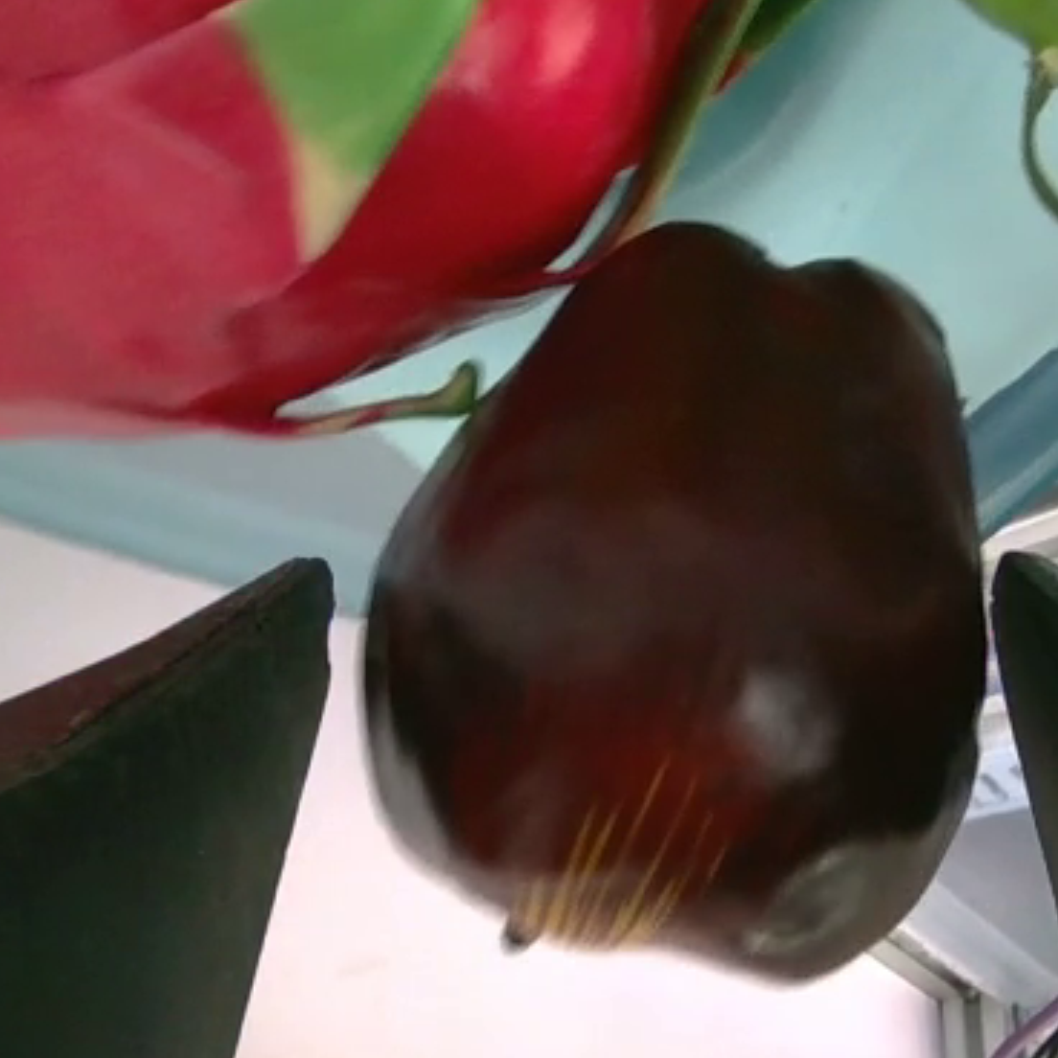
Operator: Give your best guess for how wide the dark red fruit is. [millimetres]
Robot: 62
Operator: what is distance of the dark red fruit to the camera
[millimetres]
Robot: 99
